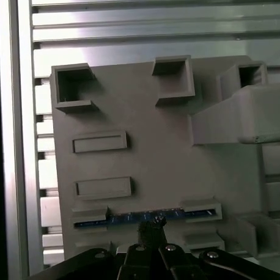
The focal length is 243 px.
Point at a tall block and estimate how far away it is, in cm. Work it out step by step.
Position in the image: (258, 115)
Opposite edges: (244, 87), (248, 143)
Apparent span = sqrt((248 - 244)^2 + (143 - 87)^2) = 56 px
True span ≈ 2.8 cm
Distance = focal length * true span / apparent span = 243 * 2.8 / 56 = 12.2 cm
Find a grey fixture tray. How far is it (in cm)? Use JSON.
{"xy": [154, 127], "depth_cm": 25.3}
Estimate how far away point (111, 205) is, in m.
0.250
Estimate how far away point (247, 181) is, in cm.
25.6
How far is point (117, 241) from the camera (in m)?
0.249
